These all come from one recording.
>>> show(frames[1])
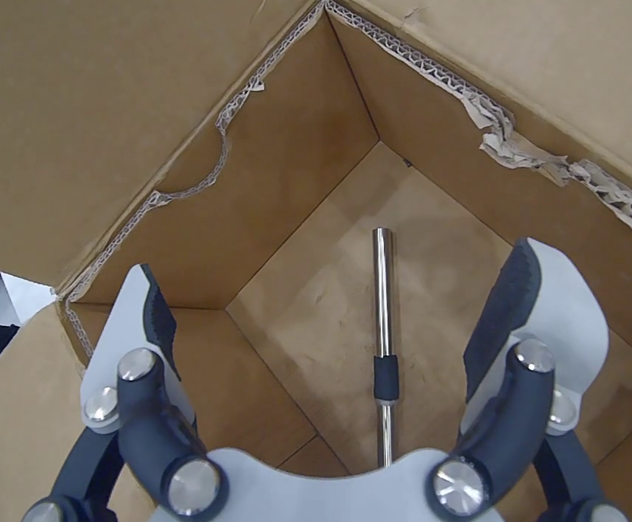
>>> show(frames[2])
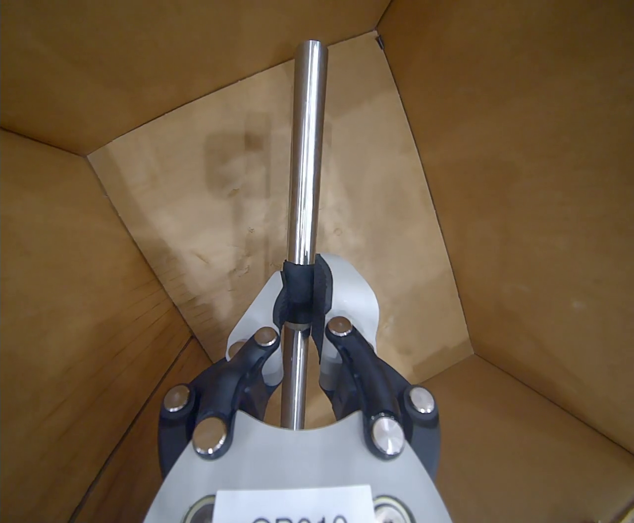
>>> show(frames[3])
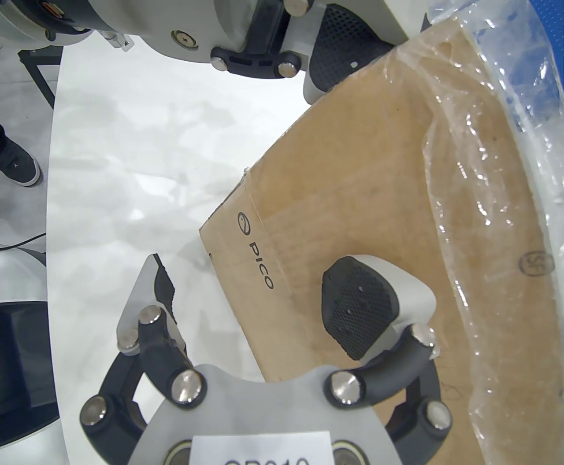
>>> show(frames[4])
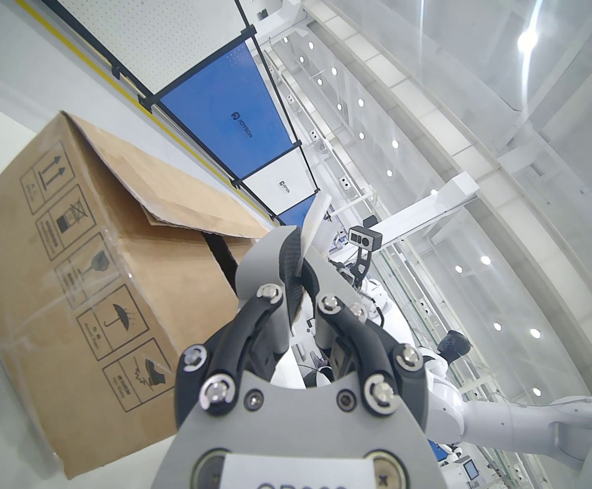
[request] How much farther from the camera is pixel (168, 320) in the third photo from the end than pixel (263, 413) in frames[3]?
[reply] 0.117 metres.
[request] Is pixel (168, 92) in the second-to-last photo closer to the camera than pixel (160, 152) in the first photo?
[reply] No.
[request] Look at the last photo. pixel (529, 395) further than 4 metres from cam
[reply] Yes.
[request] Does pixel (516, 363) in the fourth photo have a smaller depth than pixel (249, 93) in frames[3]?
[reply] No.
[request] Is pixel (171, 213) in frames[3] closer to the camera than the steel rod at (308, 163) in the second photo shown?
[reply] No.
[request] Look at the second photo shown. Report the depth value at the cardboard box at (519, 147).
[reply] 0.113 metres.
